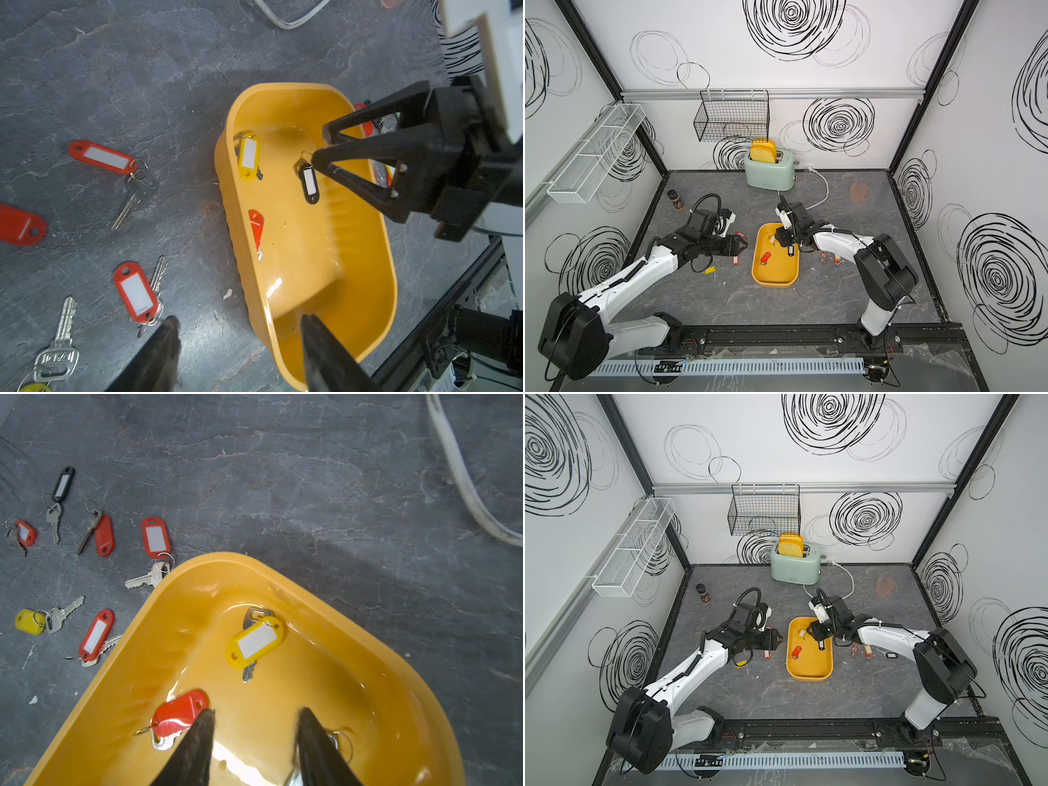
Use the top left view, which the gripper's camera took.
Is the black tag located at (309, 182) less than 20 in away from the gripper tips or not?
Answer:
Yes.
